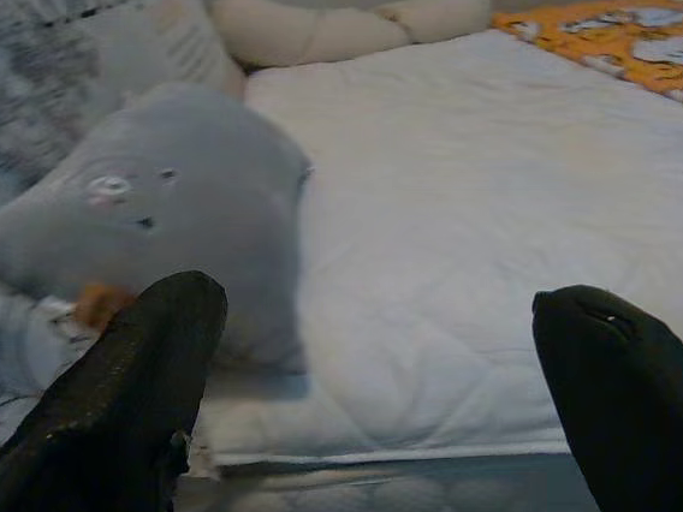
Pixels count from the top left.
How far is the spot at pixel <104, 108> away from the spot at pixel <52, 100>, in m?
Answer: 0.084 m
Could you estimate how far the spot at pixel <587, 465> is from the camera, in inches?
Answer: 3.1 in
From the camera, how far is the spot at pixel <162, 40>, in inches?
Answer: 30.2 in
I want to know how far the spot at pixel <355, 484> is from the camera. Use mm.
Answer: 419 mm
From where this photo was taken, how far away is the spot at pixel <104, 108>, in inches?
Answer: 22.8 in
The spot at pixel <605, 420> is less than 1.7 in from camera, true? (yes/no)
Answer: no
